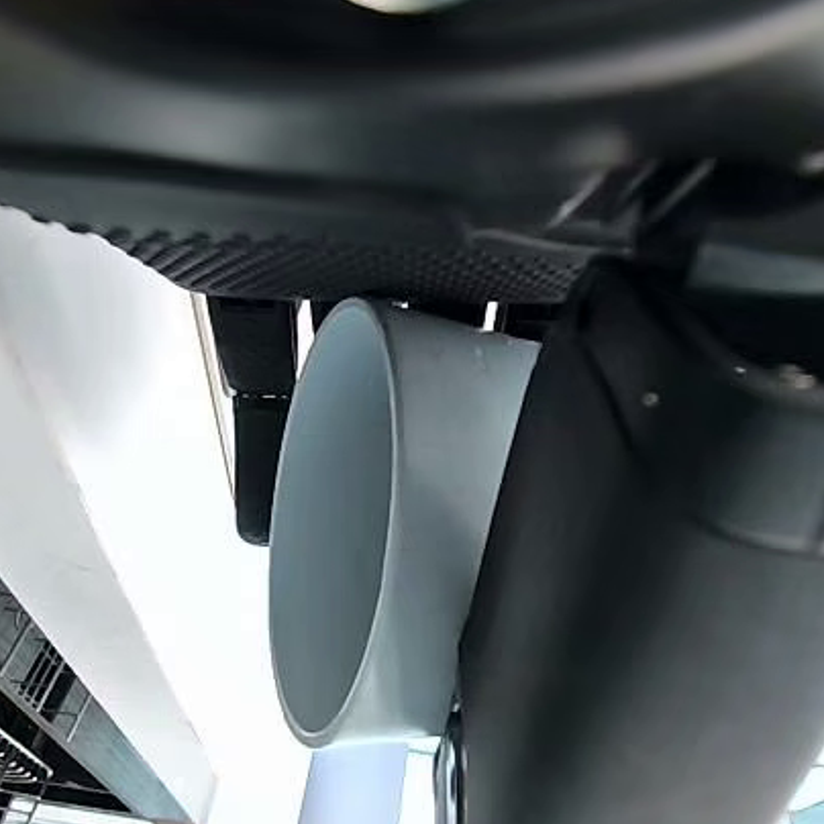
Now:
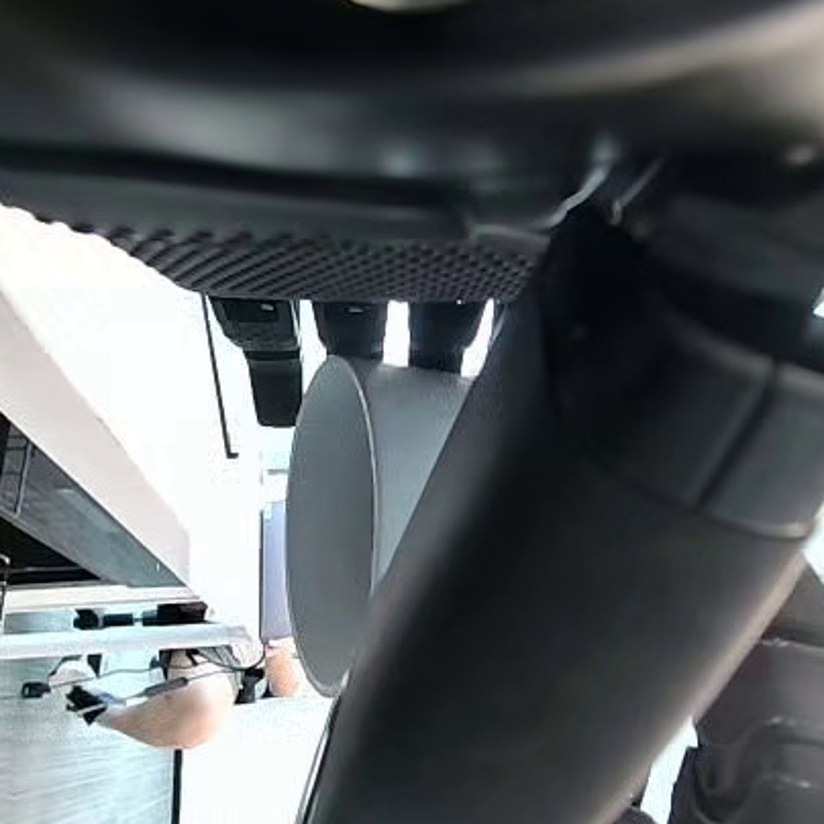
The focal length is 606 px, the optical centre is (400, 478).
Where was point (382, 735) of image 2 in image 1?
on the gripper
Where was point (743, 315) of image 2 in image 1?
on the gripper
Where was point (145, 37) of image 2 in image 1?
on the gripper
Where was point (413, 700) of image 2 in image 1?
on the gripper
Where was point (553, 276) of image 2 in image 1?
on the gripper
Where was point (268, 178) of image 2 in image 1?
on the gripper
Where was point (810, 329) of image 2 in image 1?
on the gripper
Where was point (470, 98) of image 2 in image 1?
on the gripper
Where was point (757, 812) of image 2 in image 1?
out of view
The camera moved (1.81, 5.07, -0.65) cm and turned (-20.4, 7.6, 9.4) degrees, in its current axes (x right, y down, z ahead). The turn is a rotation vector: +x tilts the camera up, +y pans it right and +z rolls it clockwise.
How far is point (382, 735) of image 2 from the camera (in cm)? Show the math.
Same point in image 1: it moves with the camera, so can't triangulate
Estimated depth ~ 6.4 cm
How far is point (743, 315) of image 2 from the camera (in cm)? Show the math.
Same point in image 1: it moves with the camera, so can't triangulate
Estimated depth ~ 4.5 cm
